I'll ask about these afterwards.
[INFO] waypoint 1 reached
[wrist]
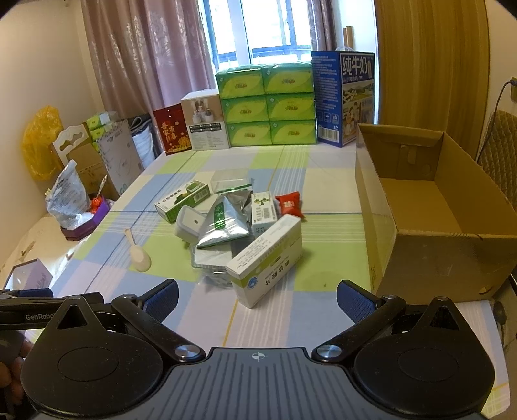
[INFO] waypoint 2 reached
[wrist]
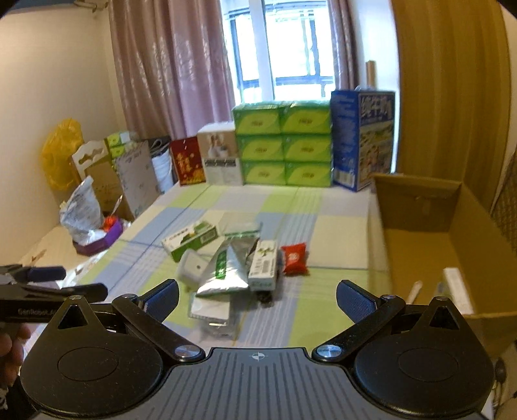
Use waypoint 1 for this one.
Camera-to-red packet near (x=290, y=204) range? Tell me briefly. I'd say 0.439m.
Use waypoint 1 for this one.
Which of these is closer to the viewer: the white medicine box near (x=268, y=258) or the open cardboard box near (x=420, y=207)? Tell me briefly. The white medicine box, I think.
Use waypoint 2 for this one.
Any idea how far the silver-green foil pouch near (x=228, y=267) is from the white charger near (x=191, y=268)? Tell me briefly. 0.065m or so.
